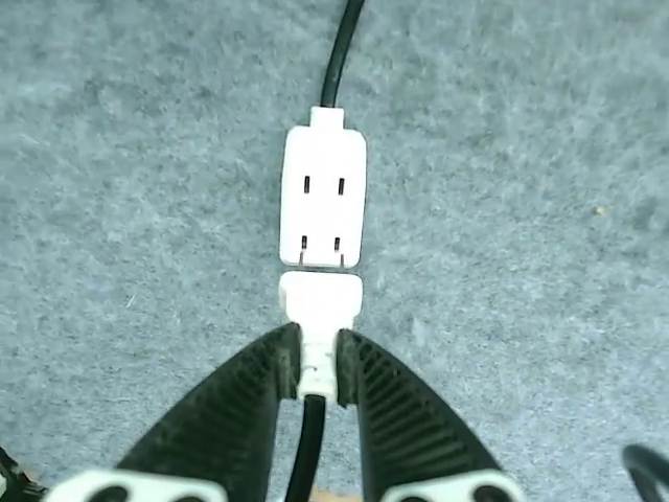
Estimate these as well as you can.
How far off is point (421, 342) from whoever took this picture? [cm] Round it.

around 21 centimeters

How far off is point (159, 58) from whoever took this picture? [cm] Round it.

around 17 centimeters

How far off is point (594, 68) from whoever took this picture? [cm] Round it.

around 16 centimeters

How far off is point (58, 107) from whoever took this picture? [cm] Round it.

around 17 centimeters

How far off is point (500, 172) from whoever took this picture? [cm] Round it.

around 18 centimeters

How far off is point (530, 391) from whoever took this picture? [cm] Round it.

around 22 centimeters

